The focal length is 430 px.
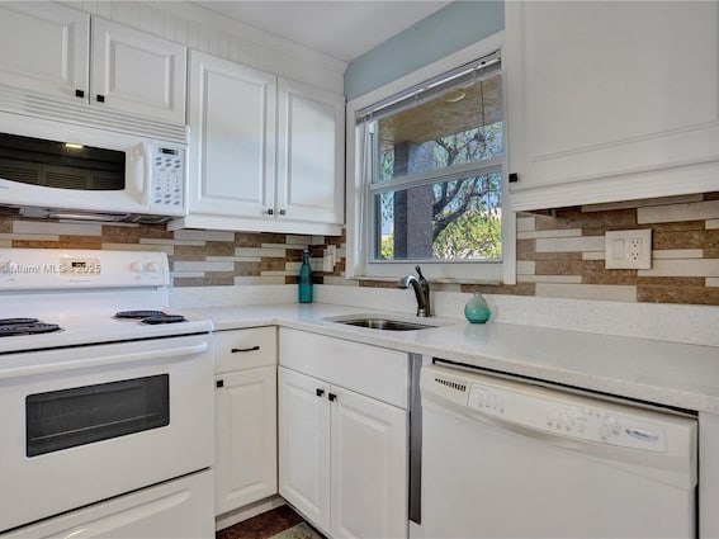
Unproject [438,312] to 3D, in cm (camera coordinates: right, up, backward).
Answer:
(36, -20, -196)

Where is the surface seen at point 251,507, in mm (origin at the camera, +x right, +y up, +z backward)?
(-480, -1058, -1876)

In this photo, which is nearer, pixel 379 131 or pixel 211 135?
pixel 211 135

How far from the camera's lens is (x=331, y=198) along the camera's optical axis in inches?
93.5

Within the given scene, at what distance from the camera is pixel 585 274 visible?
59.2 inches

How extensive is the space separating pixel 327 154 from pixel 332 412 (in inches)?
55.3

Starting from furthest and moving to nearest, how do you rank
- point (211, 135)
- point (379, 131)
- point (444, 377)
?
point (379, 131) > point (211, 135) > point (444, 377)

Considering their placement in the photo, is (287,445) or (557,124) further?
(287,445)

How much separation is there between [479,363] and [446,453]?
28 cm

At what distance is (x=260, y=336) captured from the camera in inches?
72.2

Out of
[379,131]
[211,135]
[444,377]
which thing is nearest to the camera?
[444,377]

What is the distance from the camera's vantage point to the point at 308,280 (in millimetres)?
2553

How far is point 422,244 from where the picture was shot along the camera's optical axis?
217cm

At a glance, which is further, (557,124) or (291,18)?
(291,18)

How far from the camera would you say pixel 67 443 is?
1318 mm

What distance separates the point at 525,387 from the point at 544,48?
100 cm

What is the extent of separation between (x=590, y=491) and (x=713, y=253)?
0.80m

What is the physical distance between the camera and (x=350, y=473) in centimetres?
152

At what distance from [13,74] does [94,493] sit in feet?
4.81

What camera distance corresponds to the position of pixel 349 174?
7.95ft

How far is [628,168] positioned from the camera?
1151 mm

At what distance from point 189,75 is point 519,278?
1.65 meters

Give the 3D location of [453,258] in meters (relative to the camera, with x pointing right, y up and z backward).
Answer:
(0.44, 0.05, -2.02)
